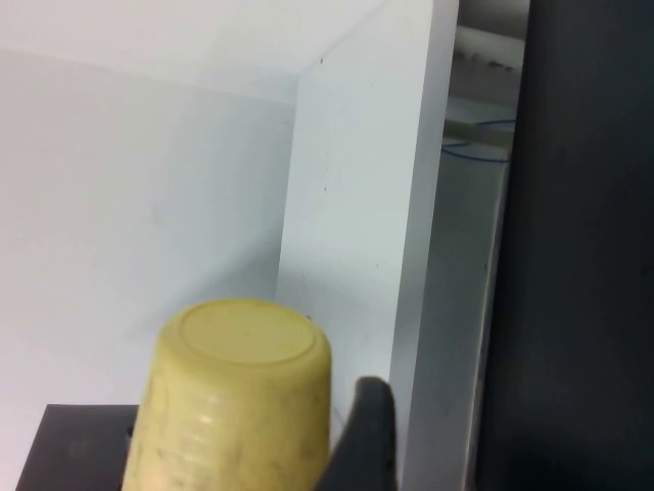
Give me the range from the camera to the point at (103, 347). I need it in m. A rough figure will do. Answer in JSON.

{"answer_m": 1.4}

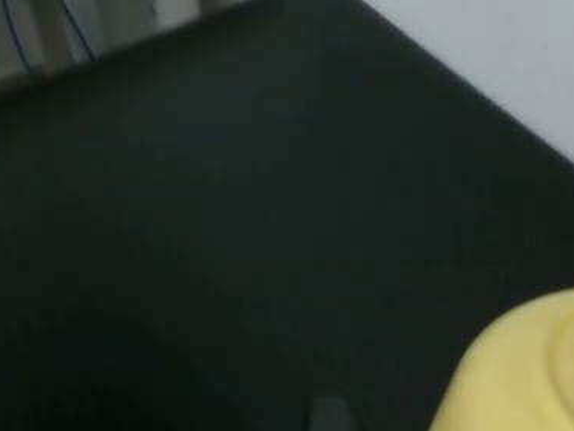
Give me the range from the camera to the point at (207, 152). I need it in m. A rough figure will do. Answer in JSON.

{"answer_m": 0.5}

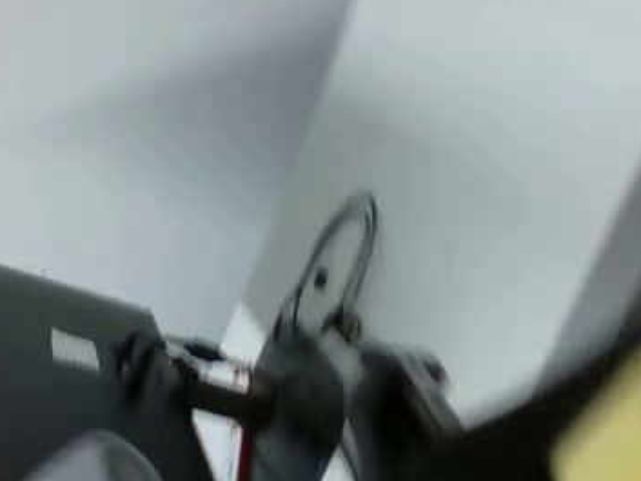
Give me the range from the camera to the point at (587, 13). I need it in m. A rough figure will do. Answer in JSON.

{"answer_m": 0.7}

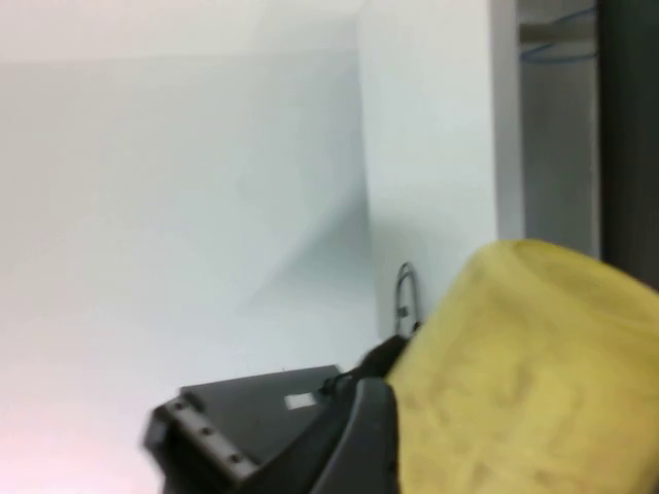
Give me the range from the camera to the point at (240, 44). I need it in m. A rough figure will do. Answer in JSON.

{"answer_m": 1.3}

